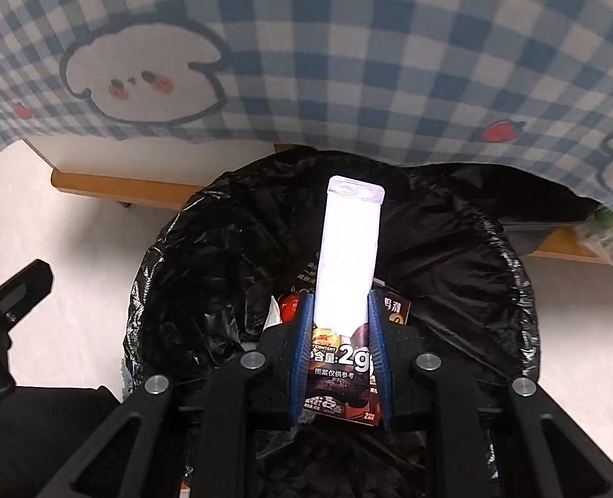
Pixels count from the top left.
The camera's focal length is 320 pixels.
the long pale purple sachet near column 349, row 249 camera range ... 13.6 centimeters
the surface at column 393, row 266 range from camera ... 31.7 centimeters
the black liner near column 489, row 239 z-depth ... 19.4 centimeters
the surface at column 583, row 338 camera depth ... 38.3 centimeters
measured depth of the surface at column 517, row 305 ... 17.9 centimeters
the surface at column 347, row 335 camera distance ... 12.0 centimeters
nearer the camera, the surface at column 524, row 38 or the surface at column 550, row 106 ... The surface at column 524, row 38
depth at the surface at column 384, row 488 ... 18.3 centimeters
